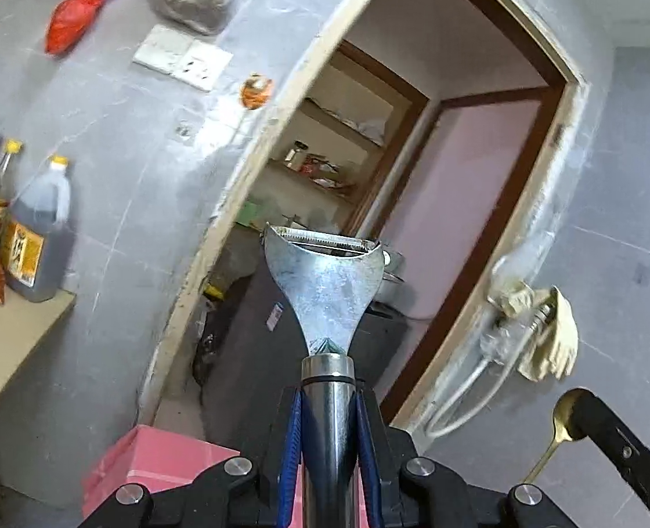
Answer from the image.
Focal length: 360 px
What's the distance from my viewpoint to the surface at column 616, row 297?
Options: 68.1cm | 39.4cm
68.1cm
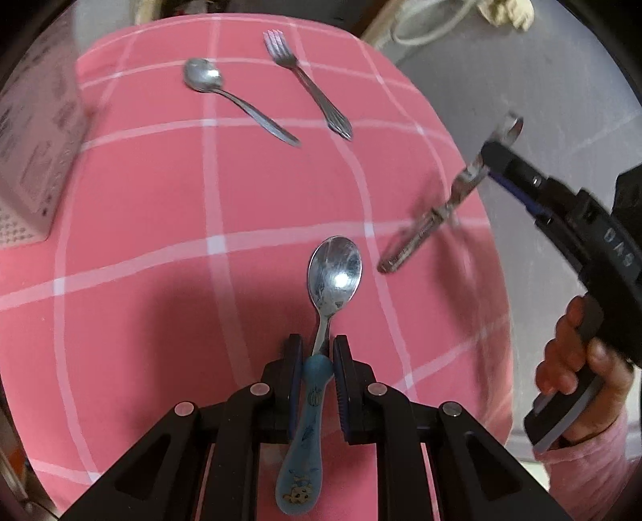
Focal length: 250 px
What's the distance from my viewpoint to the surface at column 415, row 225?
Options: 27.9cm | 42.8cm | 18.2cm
18.2cm
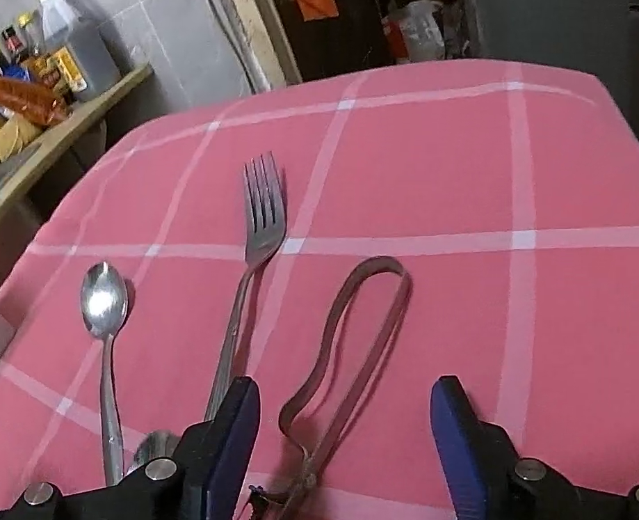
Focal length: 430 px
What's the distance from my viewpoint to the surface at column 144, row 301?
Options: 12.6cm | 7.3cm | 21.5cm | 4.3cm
21.5cm
